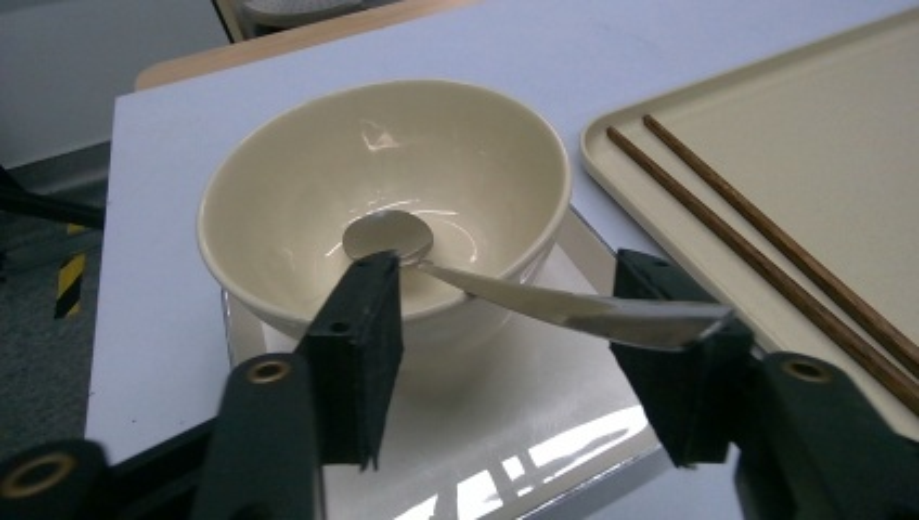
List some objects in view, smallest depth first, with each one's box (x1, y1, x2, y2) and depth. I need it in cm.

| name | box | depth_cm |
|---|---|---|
| brown wooden chopstick | [607, 128, 919, 416] | 16.7 |
| cream bowl | [197, 80, 570, 347] | 19.6 |
| beige tray | [581, 11, 919, 438] | 25.4 |

